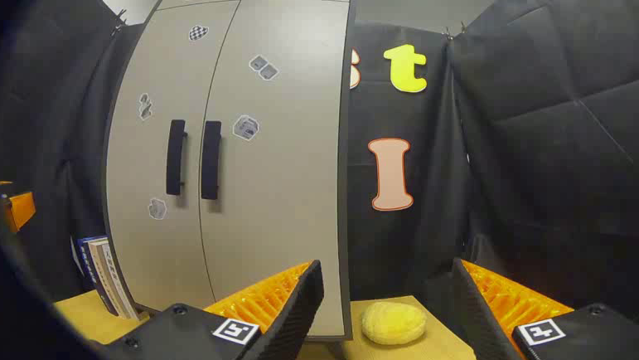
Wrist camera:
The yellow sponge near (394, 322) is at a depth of 56.5 centimetres.
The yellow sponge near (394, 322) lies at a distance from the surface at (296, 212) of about 41.5 centimetres.
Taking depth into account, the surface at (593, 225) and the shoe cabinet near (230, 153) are 83.1 centimetres apart.
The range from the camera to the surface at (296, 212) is 46.0 centimetres.
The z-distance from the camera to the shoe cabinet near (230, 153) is 45.7 centimetres.
